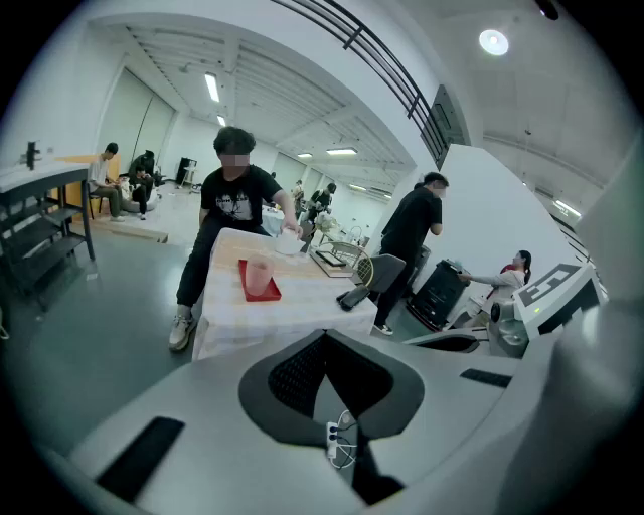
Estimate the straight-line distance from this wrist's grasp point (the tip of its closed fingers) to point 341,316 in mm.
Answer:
395

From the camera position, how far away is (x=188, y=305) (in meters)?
0.703

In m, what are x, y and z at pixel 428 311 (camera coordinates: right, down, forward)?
(1.665, 0.878, 2.056)

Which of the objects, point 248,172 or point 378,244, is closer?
point 248,172

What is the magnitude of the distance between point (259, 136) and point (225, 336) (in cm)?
633.0

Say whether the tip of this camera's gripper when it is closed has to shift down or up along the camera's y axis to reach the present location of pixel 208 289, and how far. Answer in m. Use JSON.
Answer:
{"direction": "down", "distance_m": 0.032}

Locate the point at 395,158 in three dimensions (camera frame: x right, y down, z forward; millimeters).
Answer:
(1701, -2296, 2998)

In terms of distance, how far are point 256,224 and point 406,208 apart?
53.41 inches

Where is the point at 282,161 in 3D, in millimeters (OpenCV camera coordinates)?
(-1516, -3517, 4989)

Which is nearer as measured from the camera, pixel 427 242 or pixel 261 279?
pixel 261 279

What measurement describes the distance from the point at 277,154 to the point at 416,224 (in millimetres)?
5566

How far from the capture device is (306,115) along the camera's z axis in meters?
2.499

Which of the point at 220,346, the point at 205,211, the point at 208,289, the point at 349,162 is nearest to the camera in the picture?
the point at 220,346

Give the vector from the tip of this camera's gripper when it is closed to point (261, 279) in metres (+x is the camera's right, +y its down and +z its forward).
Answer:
(-0.170, 0.006, 0.267)

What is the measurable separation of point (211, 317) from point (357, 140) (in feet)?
12.983

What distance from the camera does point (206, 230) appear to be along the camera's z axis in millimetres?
855

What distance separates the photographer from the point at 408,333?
1.666 metres

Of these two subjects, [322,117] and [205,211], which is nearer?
[205,211]

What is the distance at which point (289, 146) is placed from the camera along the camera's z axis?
4613mm

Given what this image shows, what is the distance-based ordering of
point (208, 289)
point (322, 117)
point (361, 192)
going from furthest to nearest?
point (361, 192) > point (322, 117) > point (208, 289)

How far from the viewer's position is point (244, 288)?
15.51 inches

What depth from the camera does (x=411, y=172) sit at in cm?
246.3

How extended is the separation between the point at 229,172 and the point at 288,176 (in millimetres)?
5284

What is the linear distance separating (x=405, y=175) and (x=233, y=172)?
2997 mm

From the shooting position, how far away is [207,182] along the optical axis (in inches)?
30.52

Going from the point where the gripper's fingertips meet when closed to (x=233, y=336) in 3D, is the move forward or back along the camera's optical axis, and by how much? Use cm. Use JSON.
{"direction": "forward", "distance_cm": 18.6}

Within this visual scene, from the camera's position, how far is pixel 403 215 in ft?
4.451
